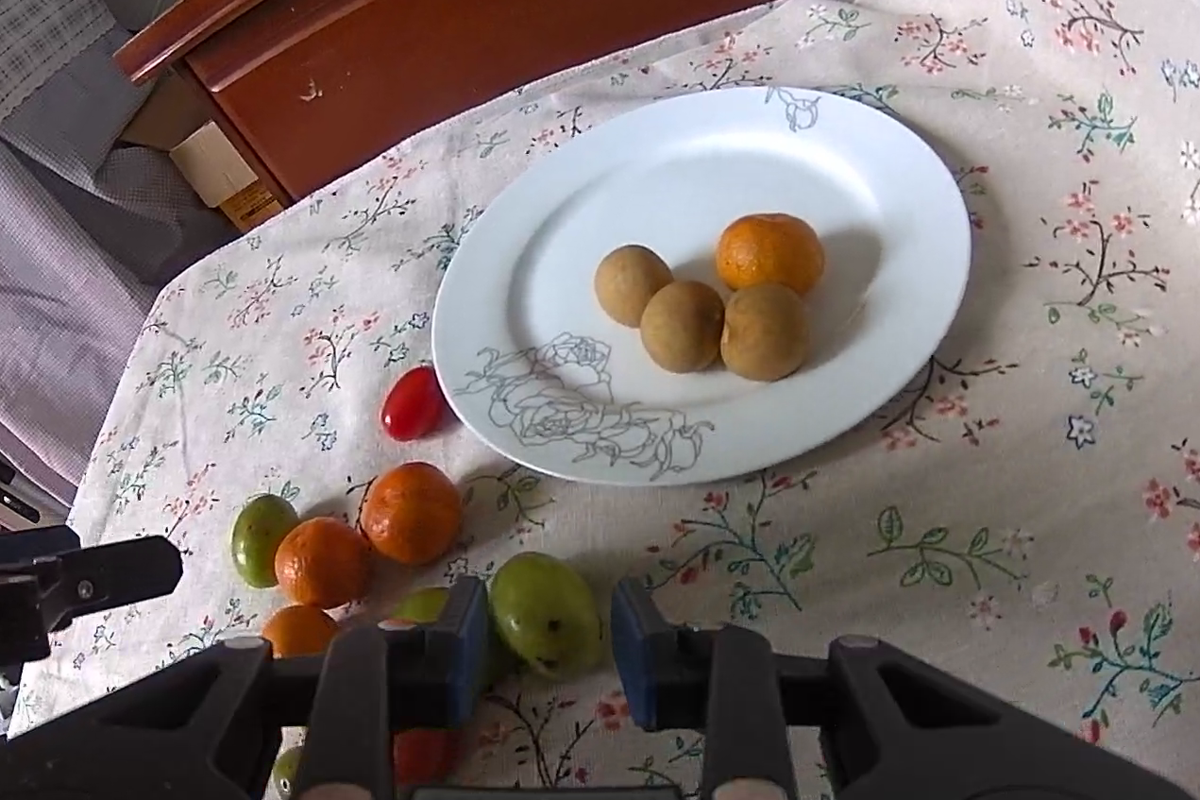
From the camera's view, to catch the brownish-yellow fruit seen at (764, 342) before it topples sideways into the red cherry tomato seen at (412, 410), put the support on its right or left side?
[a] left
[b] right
[a]
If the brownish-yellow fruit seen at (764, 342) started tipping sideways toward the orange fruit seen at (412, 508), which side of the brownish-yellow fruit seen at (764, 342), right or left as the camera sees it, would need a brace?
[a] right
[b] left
[b]
